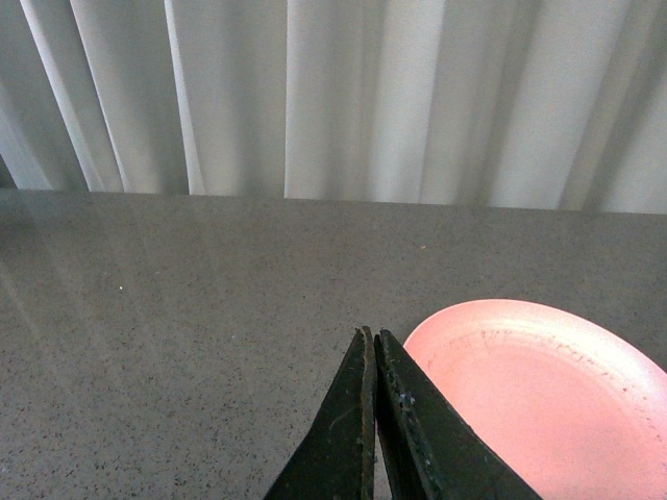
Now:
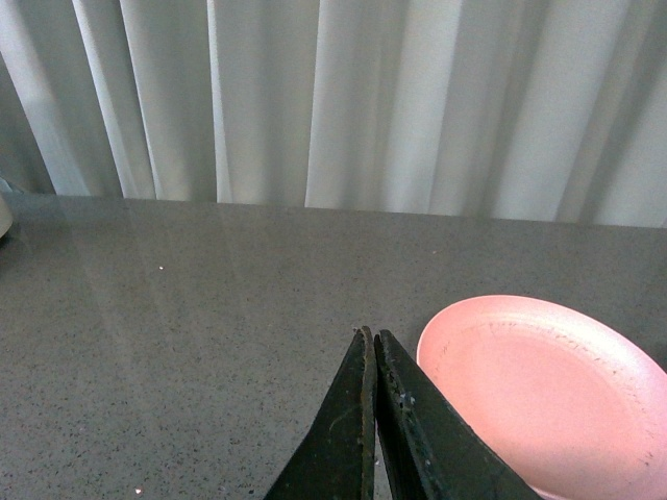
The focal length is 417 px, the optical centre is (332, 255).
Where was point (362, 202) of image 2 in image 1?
[346, 192]
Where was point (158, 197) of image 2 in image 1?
[126, 189]
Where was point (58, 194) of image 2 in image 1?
[19, 188]
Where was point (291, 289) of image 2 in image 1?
[261, 292]
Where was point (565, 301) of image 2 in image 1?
[568, 302]
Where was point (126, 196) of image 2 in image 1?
[91, 189]
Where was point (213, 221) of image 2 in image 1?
[183, 215]
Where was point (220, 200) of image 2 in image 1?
[192, 191]
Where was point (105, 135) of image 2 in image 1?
[65, 123]
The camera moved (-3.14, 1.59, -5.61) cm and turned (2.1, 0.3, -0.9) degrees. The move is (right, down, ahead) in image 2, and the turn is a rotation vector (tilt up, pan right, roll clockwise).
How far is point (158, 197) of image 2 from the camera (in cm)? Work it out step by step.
Match in image 1: (126, 189)
Lens distortion: small
Corrected for the turn = (126, 189) rotated by (-2.1, -0.3, 0.9) degrees = (125, 201)
Disparity in x = 125 - 158 = -33 px
Pixels from centre = 125 - 332 = -207 px
Depth = (focal length * move right - pixels from centre * move ahead) / disparity = (417 * (-3.14) - (-207) * (-5.61)) / (-33) = (-1309.38 - 1161.27) / (-33) = -2470.65 / (-33) = 74.9 cm
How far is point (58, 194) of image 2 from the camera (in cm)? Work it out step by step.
Match in image 1: (19, 188)
Lens distortion: small
Corrected for the turn = (19, 188) rotated by (-2.1, -0.3, 0.9) degrees = (18, 198)
Disparity in x = 18 - 58 = -40 px
Pixels from centre = 18 - 332 = -314 px
Depth = (focal length * move right - pixels from centre * move ahead) / disparity = (417 * (-3.14) - (-314) * (-5.61)) / (-40) = (-1309.38 - 1761.54) / (-40) = -3070.92 / (-40) = 76.8 cm
